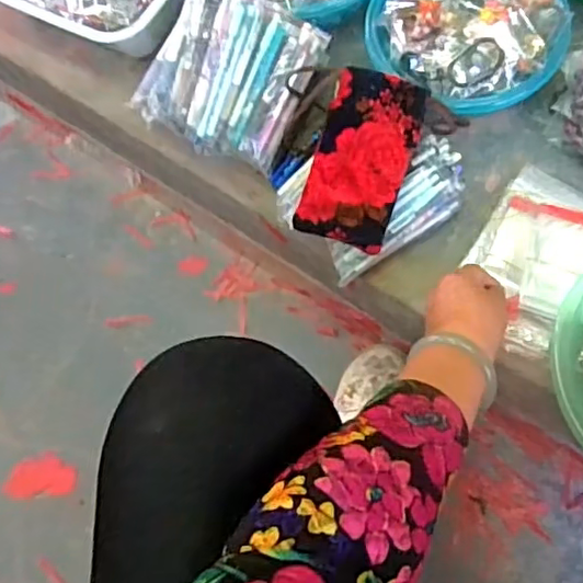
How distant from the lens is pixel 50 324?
1.001 meters

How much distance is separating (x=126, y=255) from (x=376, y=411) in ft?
2.130

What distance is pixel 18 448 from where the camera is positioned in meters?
0.957

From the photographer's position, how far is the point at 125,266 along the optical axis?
99.0cm

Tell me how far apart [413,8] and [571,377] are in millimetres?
429

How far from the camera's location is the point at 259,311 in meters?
0.918

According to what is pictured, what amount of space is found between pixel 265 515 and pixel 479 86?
0.502 metres

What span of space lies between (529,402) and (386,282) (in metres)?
0.259

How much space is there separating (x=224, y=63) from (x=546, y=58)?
0.340m

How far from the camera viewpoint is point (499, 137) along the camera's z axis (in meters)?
0.708

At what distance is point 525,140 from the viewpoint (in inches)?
27.42

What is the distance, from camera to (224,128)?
0.710 m

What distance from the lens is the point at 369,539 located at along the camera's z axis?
0.354 m

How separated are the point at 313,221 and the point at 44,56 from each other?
19.37 inches

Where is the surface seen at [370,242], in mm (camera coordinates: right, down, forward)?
(87, -51, 654)

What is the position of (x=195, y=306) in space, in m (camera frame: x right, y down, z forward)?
(-0.116, 0.015, 0.941)

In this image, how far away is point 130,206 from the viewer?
1020 millimetres

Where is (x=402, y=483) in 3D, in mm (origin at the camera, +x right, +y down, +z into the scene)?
(69, 110, 380)
